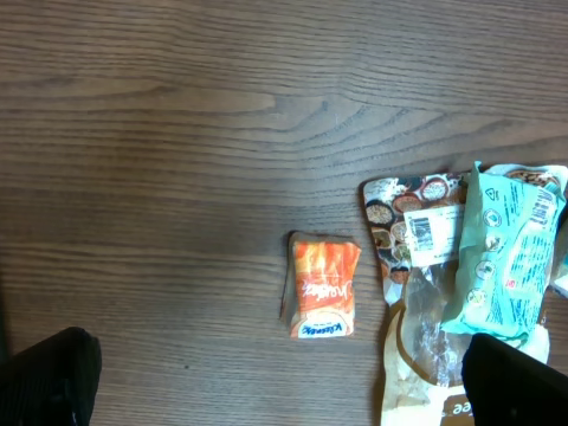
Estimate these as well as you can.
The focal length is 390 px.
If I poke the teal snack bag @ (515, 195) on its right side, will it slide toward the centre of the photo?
Yes.

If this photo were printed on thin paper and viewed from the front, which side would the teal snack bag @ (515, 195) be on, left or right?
Right.

